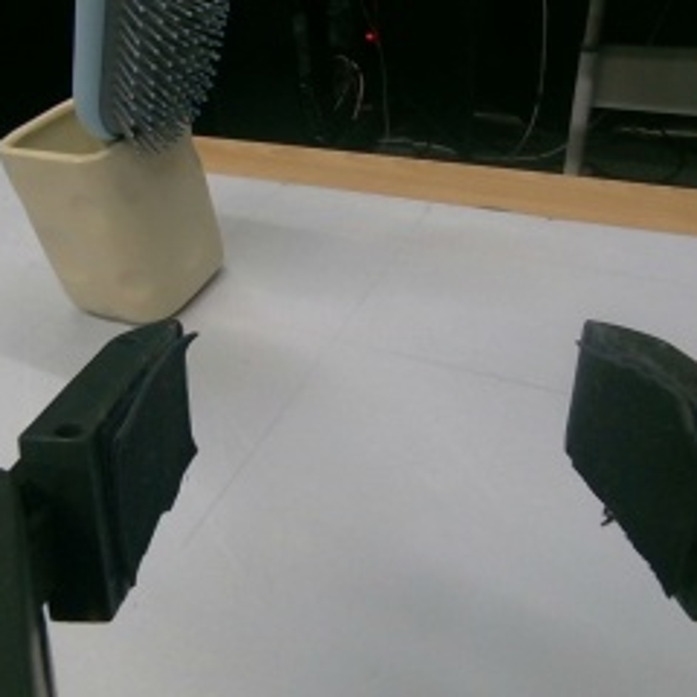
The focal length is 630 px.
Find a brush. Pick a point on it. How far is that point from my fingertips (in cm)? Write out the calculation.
Where the fingertips would meet: at (380, 385), depth ≈ 11.2 cm
Brush: at (143, 39), depth ≈ 25.4 cm
Forward = object depth − fingertip depth = 25.4 − 11.2 = 14.2 cm
Right of the fingertips ≈ -8.4 cm
Down from the fingertips ≈ -13.2 cm
Total distance = √(forward² + right² + down²) = √(14.2² + (-8.4)² + (-13.2)²) = 21.1 cm
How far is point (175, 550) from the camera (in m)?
0.255
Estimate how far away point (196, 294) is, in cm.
38.8
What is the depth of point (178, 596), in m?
0.239
